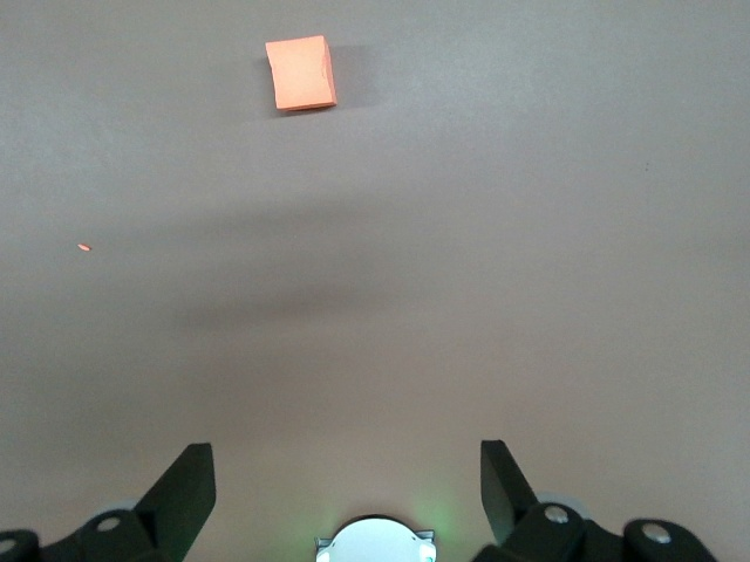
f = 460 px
Q1. Grasp planning: width of the orange block near (301, 72)?
A1. roughly 6 centimeters

Q2. Is the tiny orange crumb near (83, 246) farther from the camera than the orange block near (301, 72), or is it the other way around?
A2. the tiny orange crumb

